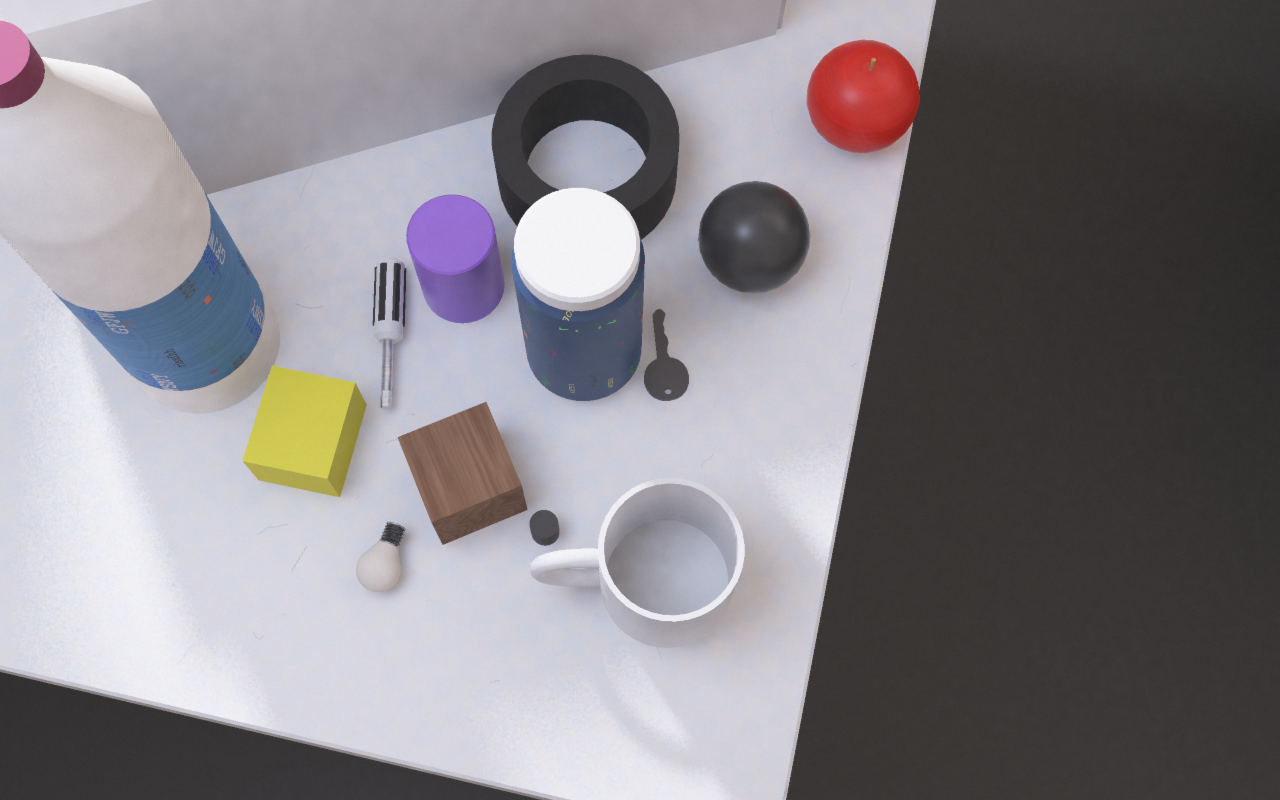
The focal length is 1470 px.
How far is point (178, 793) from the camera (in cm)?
145.0
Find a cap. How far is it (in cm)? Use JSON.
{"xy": [544, 527], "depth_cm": 81.2}
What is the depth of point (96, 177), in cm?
61.9
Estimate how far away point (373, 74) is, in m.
0.835
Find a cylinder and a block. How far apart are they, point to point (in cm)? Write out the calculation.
Cylinder: at (456, 258), depth ~ 80.5 cm
Block: at (463, 473), depth ~ 78.7 cm
Offset in the image plane ~ 11.7 cm
Depth offset = 80.5 - 78.7 = 1.8 cm
Straight-line distance = sqrt(offset in the image plane**2 + depth offset**2) = sqrt(11.7**2 + 1.8**2) = 11.8 cm
